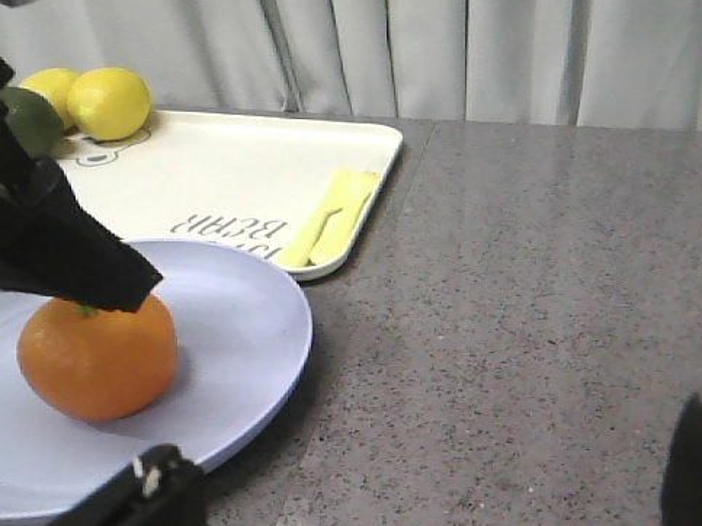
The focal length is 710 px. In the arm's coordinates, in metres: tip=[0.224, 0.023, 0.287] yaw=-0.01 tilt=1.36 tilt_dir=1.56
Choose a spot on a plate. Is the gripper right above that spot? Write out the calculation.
Plate: at (26, 459)
Spot straight below the gripper: below the picture
Error right in the picture ~ -0.204 m
Error up in the picture ~ 0.175 m
Picture right, in the arm's axes = (cos(yaw), sin(yaw)) = (cos(-0.01), sin(-0.01)) = (1.000, -0.010)
Picture up, in the arm's axes = (-sin(yaw), cos(yaw)) = (0.010, 1.000)
Move = error right * picture right + error up * picture up = -0.204 * (1.000, -0.010) + 0.175 * (0.010, 1.000) = (-0.202, 0.177) m
New position = tip + move = (0.224, 0.023) + (-0.202, 0.177) = (0.022, 0.200) m
Distance to move = sqrt((-0.202)**2 + 0.177**2) = 0.269 m
Lined up (within 0.02 m)? 0.269 >= 0.02, so no
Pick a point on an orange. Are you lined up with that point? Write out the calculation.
Orange: at (96, 365)
Spot straight below the gripper: below the picture
Error right in the picture ~ -0.161 m
Error up in the picture ~ 0.190 m
Picture right, in the arm's axes = (cos(yaw), sin(yaw)) = (cos(-0.01), sin(-0.01)) = (1.000, -0.010)
Picture up, in the arm's axes = (-sin(yaw), cos(yaw)) = (0.010, 1.000)
Move = error right * picture right + error up * picture up = -0.161 * (1.000, -0.010) + 0.190 * (0.010, 1.000) = (-0.159, 0.192) m
New position = tip + move = (0.224, 0.023) + (-0.159, 0.192) = (0.065, 0.215) m
Distance to move = sqrt((-0.159)**2 + 0.192**2) = 0.249 m
Lined up (within 0.02 m)? 0.249 >= 0.02, so no
